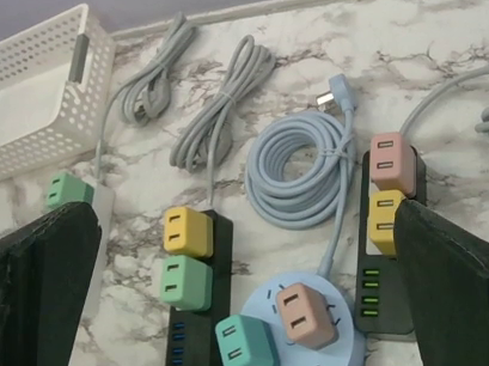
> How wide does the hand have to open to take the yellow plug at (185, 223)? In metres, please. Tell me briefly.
A grasp on the yellow plug at (185, 223) requires a jaw opening of about 0.045 metres.
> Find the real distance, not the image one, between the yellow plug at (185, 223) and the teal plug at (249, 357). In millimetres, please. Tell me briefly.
From the yellow plug at (185, 223) to the teal plug at (249, 357) it is 138 millimetres.
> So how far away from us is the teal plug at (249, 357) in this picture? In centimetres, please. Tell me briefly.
In this image, the depth of the teal plug at (249, 357) is roughly 38.2 centimetres.
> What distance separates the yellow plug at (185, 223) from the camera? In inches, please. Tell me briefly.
The range from the camera to the yellow plug at (185, 223) is 18.6 inches.
